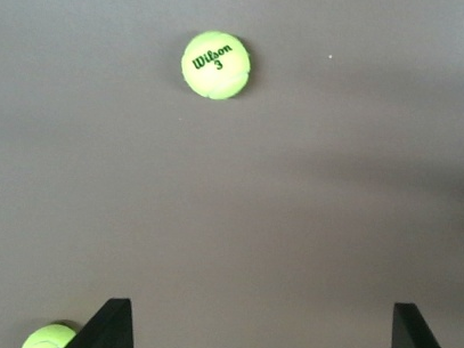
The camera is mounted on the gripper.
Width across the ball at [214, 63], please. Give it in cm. 6.7 cm
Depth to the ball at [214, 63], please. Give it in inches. 16.9 in
